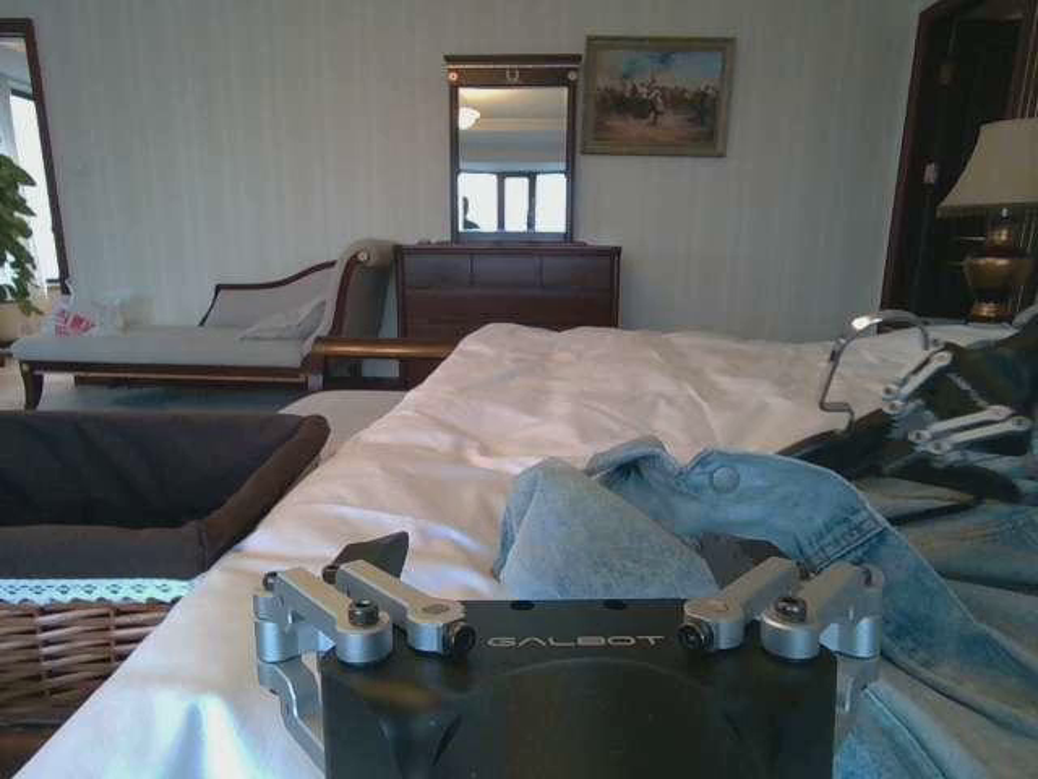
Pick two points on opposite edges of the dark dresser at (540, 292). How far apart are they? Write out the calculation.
Physical size ≈ 112.7 cm
Edge pixels: (398, 292), (618, 292)
Size in pixels = 618 − 398 = 220 px
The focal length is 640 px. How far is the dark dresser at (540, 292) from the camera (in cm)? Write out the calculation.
Depth = focal length × physical size ÷ size in pixels = 640 × 112.7 ÷ 220 = 327.9 cm
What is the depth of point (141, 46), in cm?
348.3
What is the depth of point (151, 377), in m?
3.195
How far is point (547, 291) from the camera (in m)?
3.262
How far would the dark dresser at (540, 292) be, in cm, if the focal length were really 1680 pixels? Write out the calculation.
Depth = focal length × physical size ÷ size in pixels = 1680 × 112.7 ÷ 220 = 860.6 cm
